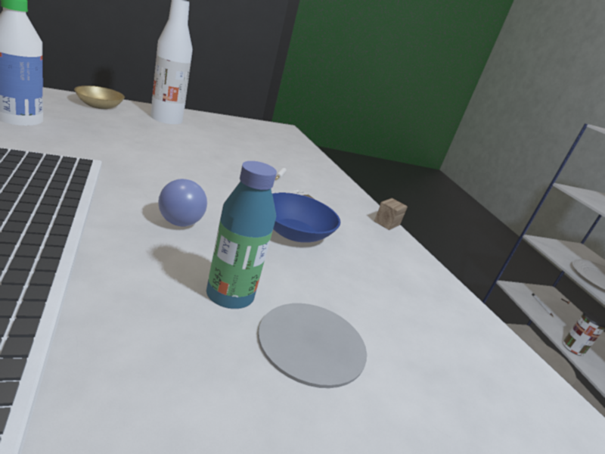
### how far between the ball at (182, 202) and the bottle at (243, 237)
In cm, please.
14 centimetres

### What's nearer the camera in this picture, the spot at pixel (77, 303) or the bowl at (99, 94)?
the spot at pixel (77, 303)

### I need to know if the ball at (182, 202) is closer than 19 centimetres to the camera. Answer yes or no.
no

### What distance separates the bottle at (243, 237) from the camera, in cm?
37 centimetres

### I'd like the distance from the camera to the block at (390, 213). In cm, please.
65 centimetres

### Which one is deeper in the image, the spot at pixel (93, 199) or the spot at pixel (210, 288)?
the spot at pixel (93, 199)

